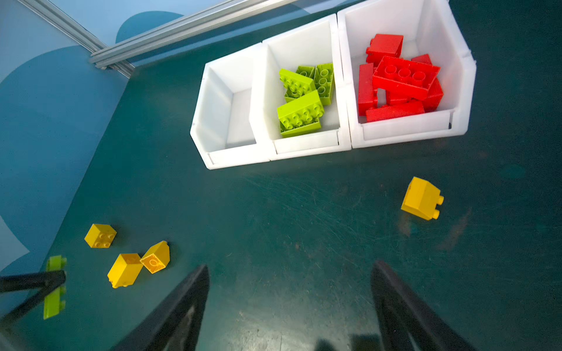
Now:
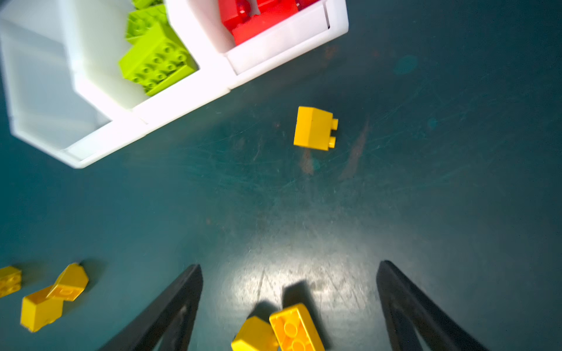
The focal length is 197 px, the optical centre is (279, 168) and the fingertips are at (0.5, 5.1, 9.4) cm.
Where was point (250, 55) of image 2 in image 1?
[380, 130]
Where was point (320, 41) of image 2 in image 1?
[438, 135]
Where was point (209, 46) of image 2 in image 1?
[354, 116]
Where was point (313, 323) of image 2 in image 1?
out of view
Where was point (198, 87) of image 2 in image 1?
[331, 140]
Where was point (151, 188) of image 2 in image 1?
[254, 202]
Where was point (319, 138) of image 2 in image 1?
[427, 207]
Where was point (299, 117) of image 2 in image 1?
[413, 185]
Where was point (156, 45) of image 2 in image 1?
[311, 103]
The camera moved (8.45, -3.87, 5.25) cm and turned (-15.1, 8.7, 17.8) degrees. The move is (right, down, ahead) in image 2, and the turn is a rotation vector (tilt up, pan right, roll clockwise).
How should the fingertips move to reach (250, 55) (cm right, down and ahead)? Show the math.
In image 1: (380, 130)
Lens distortion: small
With the camera's turn undone = (380, 130) rotated by (15.1, -8.7, -17.8) degrees = (329, 50)
Disparity in x = 329 − 250 = 79 px
Pixels from centre = 329 − 279 = 50 px
Depth = (focal length × move right − pixels from centre × move ahead) / disparity = (197 × 8.45 − 50 × 5.25) / 79 = (1664.65 − 262.5) / 79 = 1402.15 / 79 = 17.7 cm
Right of the camera ≈ -2.7 cm
Down from the camera ≈ -9.5 cm
From the fingertips = (right, down, depth) − fingertips = (-2.7, -9.5, 17.7) − (0.5, 5.1, 9.4) = (-3.2, -14.6, 8.3) cm
Between the fingers? no
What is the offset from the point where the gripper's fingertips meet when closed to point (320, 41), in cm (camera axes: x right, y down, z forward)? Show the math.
In image 1: (438, 135)
Lens distortion: small
With the camera's turn undone = (438, 135) rotated by (15.1, -8.7, -17.8) degrees = (383, 40)
Disparity in x = 383 − 320 = 63 px
Pixels from centre = 383 − 279 = 104 px
Depth = (focal length × move right − pixels from centre × move ahead) / disparity = (197 × 8.45 − 104 × 5.25) / 63 = (1664.65 − 546) / 63 = 1118.65 / 63 = 17.8 cm
Right of the camera ≈ 3.6 cm
Down from the camera ≈ -10.7 cm
From the fingertips = (right, down, depth) − fingertips = (3.6, -10.7, 17.8) − (0.5, 5.1, 9.4) = (3.1, -15.8, 8.4) cm
Between the fingers? no
